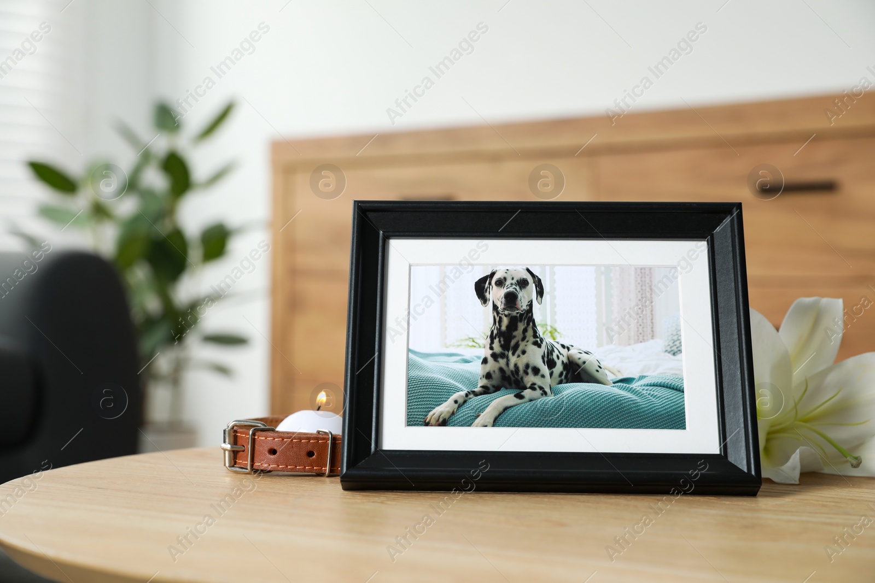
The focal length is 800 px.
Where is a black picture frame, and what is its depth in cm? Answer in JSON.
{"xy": [550, 463], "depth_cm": 42.7}
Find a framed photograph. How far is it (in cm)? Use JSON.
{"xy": [550, 348], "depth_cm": 45.6}
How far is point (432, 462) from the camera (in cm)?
43.2
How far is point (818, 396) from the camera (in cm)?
47.8
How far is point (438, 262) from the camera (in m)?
0.47
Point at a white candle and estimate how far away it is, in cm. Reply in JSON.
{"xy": [311, 422], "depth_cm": 48.7}
